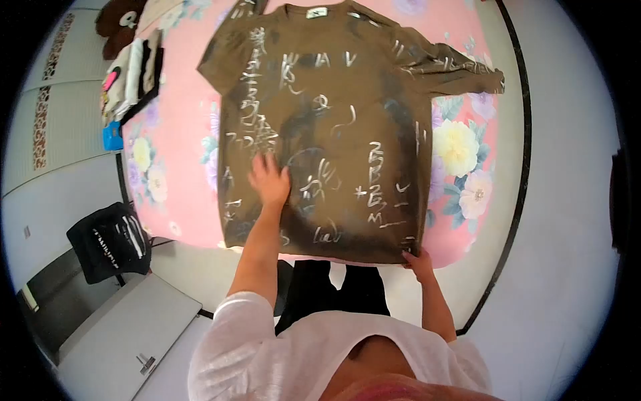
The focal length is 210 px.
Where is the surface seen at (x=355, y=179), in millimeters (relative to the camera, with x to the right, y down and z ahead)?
(109, -57, 522)

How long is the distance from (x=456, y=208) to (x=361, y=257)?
12.92 inches

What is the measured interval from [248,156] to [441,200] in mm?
564

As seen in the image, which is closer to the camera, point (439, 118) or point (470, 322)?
point (439, 118)

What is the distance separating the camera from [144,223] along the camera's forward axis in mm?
816

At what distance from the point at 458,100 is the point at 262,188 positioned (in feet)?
1.988

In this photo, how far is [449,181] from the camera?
1.562 ft

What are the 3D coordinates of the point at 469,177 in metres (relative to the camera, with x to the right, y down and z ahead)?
(0.442, -0.068, 0.451)

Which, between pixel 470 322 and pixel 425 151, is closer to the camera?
pixel 425 151

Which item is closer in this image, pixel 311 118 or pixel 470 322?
pixel 311 118

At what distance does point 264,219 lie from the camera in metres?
0.451

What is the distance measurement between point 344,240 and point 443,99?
0.491m

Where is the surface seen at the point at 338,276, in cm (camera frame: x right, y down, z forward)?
(10.1, 30.0, 76.8)

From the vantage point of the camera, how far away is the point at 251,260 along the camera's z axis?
35.3 cm

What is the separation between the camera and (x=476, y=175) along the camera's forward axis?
0.443 metres

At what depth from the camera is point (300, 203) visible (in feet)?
1.893

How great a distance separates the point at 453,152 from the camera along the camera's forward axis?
448 millimetres

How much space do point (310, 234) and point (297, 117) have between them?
338 mm

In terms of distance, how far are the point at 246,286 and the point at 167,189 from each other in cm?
60.5

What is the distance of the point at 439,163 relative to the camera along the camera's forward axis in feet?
1.532

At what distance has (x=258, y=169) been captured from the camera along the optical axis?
1.804ft
